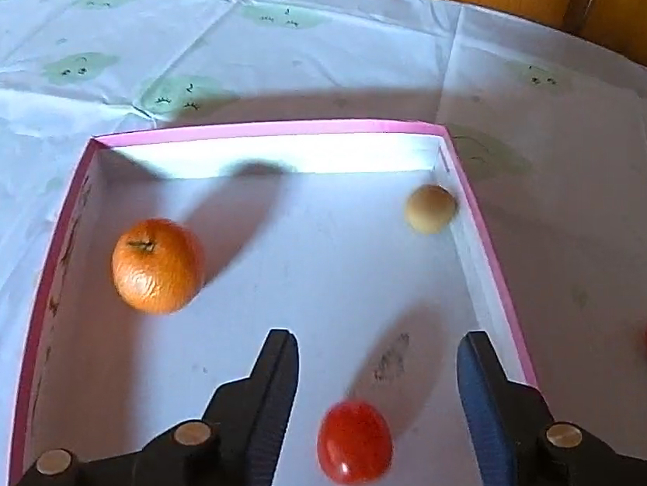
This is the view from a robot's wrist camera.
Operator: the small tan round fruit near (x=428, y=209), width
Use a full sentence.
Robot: To fit around the small tan round fruit near (x=428, y=209), the fingers should spread 2.2cm.
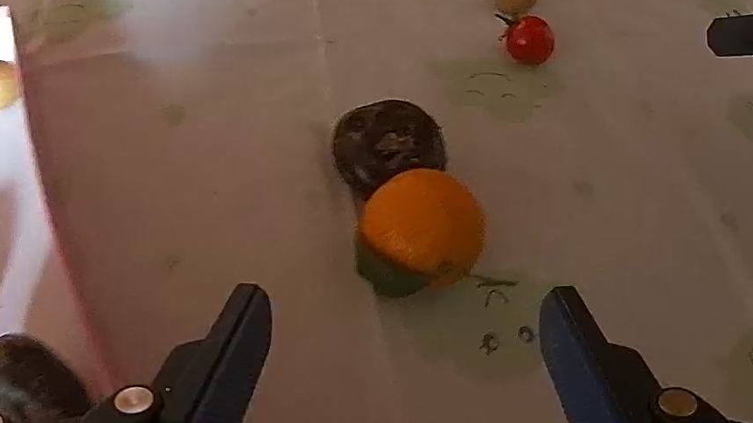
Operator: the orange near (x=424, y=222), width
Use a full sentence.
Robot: To fit around the orange near (x=424, y=222), the fingers should spread 4.1cm.
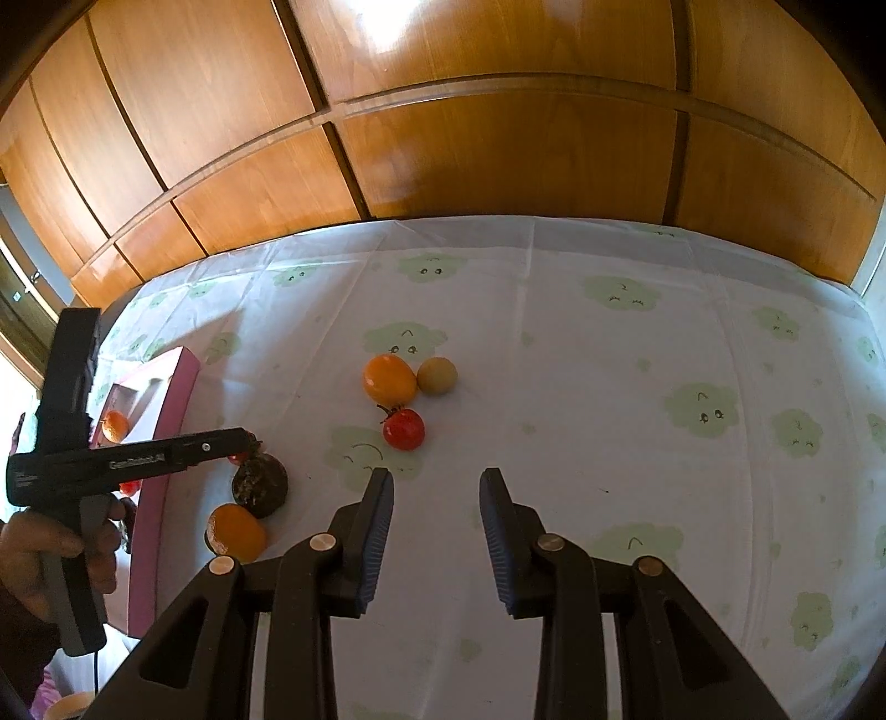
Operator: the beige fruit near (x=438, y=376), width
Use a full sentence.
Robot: To fit around the beige fruit near (x=438, y=376), the fingers should spread 2.7cm.
